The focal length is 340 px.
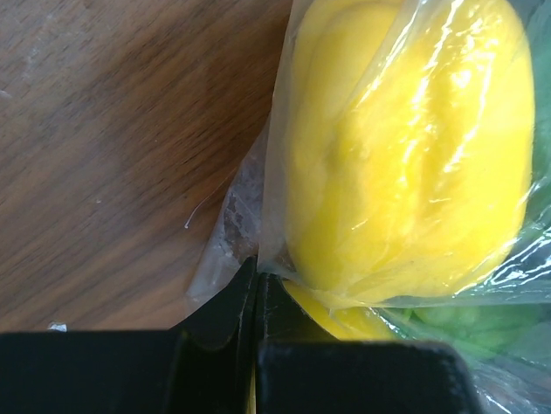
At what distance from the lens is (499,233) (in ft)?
0.326

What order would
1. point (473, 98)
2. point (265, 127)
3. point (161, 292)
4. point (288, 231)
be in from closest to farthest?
point (473, 98), point (288, 231), point (265, 127), point (161, 292)

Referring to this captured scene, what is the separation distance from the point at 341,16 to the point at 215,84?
5.1 cm

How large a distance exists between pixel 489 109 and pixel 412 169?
1.03 inches

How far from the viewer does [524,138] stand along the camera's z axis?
0.315 ft

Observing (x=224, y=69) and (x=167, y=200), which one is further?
(x=167, y=200)

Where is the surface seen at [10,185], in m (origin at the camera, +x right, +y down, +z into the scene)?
(-0.095, -0.008, 0.123)

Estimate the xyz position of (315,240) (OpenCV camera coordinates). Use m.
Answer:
(0.012, 0.010, 0.102)

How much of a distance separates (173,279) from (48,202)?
62mm

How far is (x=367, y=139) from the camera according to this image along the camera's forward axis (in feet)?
0.295

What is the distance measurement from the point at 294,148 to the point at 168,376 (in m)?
0.076

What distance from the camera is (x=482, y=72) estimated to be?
0.089 meters

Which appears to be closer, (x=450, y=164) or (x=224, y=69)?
(x=450, y=164)

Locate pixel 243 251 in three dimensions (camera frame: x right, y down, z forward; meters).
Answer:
(-0.015, 0.021, 0.159)

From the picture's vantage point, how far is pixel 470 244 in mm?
99

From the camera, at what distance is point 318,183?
9.8cm

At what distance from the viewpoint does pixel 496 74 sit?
90 millimetres

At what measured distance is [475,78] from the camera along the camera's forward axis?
0.088 m

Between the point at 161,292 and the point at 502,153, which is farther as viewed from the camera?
the point at 161,292

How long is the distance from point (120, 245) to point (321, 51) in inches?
4.44

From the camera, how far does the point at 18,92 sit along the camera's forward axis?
0.108 m

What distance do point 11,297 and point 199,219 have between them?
0.088 meters

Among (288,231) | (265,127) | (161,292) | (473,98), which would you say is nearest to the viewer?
(473,98)
